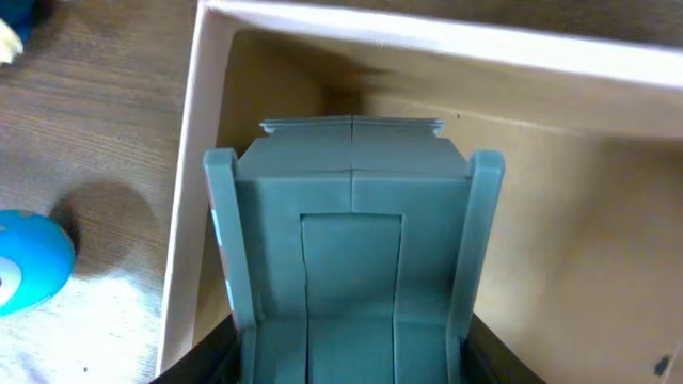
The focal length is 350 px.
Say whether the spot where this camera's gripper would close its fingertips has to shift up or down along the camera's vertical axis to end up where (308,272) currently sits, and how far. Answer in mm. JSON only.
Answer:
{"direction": "up", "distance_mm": 18}

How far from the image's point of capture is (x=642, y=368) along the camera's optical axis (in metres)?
0.159

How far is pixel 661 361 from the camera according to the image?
157 millimetres

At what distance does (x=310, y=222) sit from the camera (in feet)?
0.224

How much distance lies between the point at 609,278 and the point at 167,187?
0.765ft

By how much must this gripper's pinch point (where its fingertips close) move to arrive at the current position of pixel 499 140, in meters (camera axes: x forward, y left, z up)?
(0.065, -0.075, 0.058)

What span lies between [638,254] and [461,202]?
14.6cm

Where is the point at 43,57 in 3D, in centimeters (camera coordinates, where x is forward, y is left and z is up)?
(21.0, 18.0, 8.2)

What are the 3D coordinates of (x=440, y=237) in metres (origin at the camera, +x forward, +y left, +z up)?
(0.068, -0.020, -0.009)

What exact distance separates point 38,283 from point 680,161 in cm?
31.6

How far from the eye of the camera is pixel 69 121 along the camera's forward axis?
21.1 centimetres

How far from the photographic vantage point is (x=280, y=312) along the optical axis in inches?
2.97

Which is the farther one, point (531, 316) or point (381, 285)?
point (531, 316)

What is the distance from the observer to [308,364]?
0.246 ft

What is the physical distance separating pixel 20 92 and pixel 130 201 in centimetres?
10.1

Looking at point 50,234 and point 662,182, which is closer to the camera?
point 662,182

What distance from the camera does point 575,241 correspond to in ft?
0.520

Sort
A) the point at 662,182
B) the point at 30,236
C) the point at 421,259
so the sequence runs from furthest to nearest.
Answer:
the point at 30,236 > the point at 662,182 > the point at 421,259

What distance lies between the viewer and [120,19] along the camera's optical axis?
19.6cm

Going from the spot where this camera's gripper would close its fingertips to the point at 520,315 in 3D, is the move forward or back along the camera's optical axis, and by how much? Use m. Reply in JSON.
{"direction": "forward", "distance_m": 0.072}

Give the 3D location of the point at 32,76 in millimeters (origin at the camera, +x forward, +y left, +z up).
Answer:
(213, 190, 71)

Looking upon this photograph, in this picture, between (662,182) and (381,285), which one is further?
(662,182)

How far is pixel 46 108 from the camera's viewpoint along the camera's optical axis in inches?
8.41

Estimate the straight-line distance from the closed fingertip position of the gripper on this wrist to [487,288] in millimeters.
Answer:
105

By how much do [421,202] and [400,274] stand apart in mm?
17

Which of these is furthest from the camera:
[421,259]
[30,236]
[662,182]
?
[30,236]

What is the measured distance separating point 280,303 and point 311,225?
20mm
